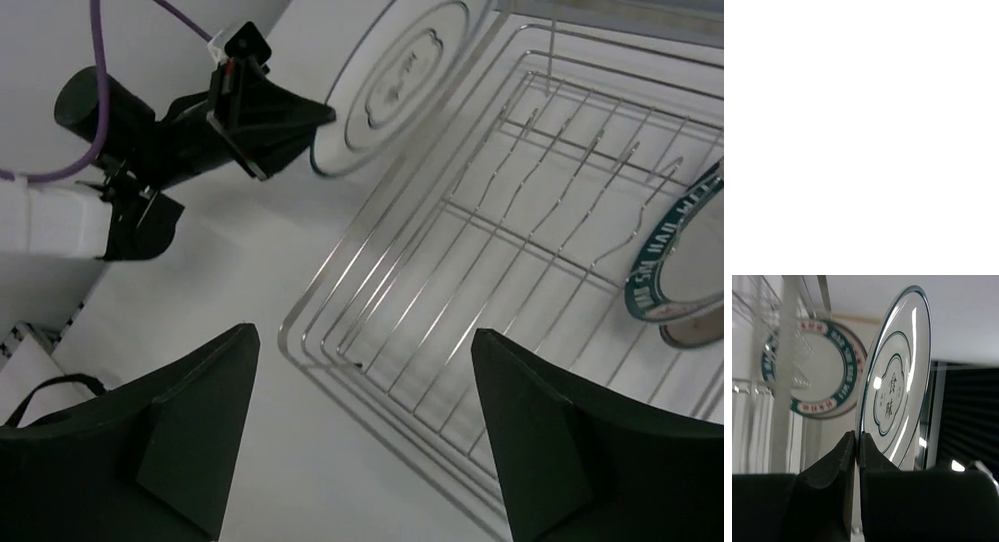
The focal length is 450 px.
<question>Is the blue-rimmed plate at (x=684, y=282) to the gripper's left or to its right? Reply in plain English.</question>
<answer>The blue-rimmed plate at (x=684, y=282) lies to the gripper's right.</answer>
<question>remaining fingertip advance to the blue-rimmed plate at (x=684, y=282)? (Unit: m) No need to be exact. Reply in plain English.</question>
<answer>The approach depth from the fingertips to the blue-rimmed plate at (x=684, y=282) is about 0.12m.</answer>
